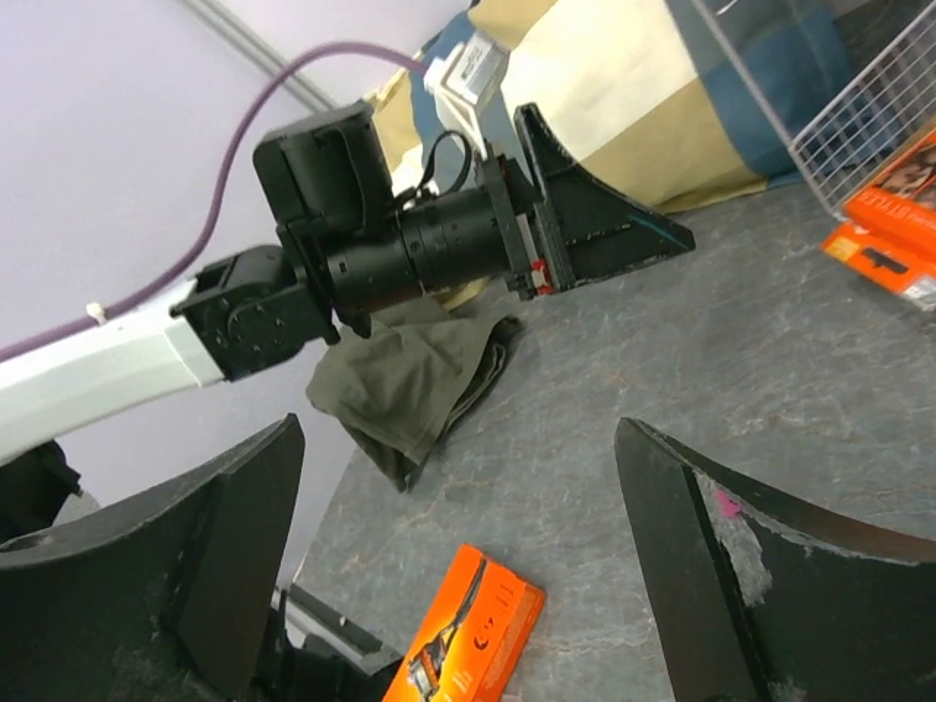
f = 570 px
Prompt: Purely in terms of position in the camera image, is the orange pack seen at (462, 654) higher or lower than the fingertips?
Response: Lower

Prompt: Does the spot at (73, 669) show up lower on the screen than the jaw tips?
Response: Yes

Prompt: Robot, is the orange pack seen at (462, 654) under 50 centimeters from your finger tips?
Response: Yes

